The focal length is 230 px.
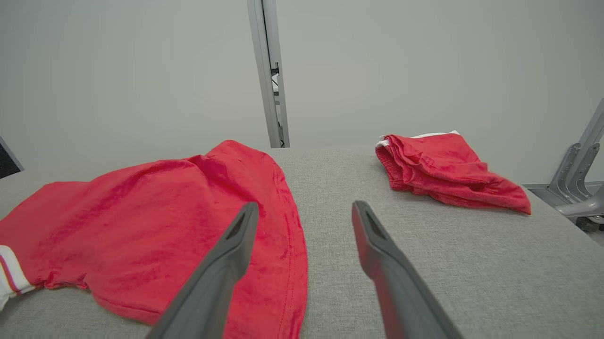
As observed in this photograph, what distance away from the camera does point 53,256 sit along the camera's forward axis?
0.223m

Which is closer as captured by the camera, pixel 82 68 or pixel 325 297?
pixel 325 297

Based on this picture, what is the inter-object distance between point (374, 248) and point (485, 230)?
236 millimetres

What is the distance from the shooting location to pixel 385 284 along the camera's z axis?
0.229 feet

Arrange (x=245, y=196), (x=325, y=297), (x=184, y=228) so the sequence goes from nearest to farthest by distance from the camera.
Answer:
1. (x=325, y=297)
2. (x=184, y=228)
3. (x=245, y=196)

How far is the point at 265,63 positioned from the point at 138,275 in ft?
2.037

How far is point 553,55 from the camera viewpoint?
61.0 centimetres

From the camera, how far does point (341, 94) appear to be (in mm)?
706

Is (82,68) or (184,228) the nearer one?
(184,228)

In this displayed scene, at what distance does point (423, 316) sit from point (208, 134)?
0.801 m

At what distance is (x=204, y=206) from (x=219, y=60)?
1.838 feet

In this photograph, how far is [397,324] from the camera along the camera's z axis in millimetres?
61

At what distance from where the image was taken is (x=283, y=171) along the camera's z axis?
0.374 meters

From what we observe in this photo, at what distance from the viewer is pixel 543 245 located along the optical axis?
21.7cm

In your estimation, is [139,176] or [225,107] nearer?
[139,176]

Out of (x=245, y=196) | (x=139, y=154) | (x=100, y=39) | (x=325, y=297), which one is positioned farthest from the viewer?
(x=139, y=154)

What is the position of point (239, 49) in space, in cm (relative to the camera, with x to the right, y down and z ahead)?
(-17.3, -33.7, 65.2)

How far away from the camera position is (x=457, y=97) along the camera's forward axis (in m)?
0.687

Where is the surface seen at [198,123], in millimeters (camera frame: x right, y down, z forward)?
(-327, -147, 750)

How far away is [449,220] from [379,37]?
56.0cm

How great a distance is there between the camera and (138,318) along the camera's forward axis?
174 millimetres

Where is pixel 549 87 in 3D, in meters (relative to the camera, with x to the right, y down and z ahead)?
(0.739, -0.242, 0.651)

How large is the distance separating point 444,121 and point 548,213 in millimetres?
532
